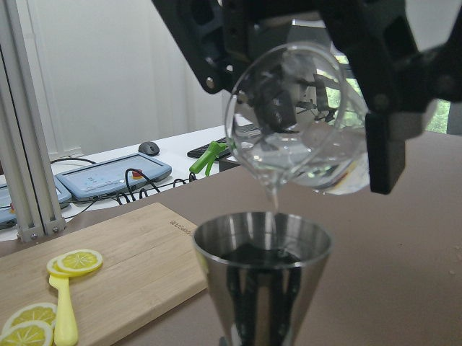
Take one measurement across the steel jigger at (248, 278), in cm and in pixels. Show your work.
Physical size ≈ 3.8 cm
Edge pixels: (206, 278), (320, 278)
Apparent size = 320 - 206 = 114 px
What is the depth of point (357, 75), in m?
0.14
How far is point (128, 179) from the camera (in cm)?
98.8
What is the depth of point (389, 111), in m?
0.14
